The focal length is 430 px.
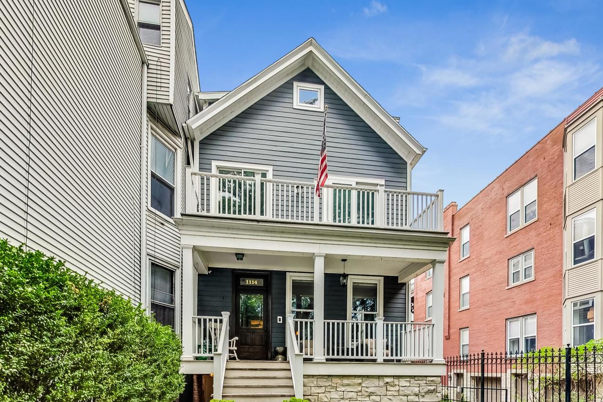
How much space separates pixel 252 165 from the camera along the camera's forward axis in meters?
11.6

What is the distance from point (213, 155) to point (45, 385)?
356 inches

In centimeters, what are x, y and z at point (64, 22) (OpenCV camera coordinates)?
(-326, -244, 604)

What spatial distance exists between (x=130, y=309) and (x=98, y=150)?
141 inches

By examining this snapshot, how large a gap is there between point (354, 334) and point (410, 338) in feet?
4.17

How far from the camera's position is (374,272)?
1155cm

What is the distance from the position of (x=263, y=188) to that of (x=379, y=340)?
15.2ft

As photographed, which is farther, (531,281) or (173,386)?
(531,281)

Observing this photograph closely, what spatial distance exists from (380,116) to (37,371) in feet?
35.3

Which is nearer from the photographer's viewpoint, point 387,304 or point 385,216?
point 385,216

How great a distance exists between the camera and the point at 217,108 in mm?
11308

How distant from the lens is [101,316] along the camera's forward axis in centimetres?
394

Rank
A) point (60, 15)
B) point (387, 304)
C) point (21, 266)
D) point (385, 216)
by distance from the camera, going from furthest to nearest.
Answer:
point (387, 304) > point (385, 216) > point (60, 15) > point (21, 266)

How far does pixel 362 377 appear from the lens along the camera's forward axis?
880 cm

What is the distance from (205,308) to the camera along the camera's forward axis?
11.2m

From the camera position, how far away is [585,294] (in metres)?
12.2

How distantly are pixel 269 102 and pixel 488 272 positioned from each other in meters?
12.1

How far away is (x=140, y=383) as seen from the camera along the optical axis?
463 cm

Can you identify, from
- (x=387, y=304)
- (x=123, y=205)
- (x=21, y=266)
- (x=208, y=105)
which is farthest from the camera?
(x=208, y=105)

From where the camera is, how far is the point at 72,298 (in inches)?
132

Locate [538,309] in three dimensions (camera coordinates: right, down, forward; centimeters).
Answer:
(816, 374, 1457)

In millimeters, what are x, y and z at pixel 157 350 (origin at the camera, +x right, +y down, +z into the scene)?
(-1897, 1967, 5589)

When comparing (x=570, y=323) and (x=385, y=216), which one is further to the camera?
(x=570, y=323)
